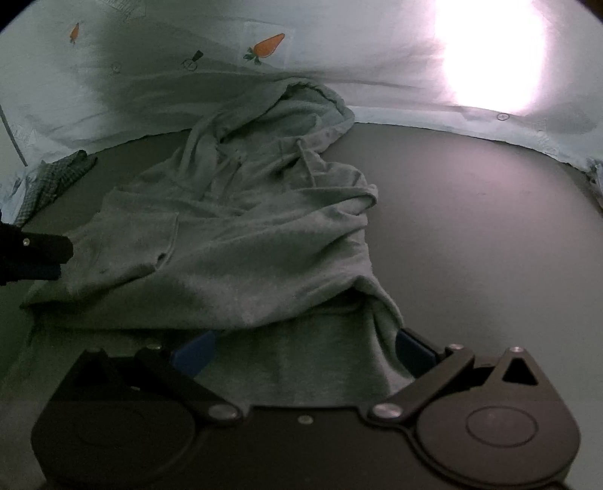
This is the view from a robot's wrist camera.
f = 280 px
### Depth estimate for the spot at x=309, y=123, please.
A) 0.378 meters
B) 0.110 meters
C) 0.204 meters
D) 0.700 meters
A

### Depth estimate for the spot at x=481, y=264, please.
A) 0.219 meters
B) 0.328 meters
A

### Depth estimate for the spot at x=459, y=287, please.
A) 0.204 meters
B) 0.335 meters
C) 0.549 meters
A

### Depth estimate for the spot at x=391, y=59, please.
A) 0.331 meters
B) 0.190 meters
A

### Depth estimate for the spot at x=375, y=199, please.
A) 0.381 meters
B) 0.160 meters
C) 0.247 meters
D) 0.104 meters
C

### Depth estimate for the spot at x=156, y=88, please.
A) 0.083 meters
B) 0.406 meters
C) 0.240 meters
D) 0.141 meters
B

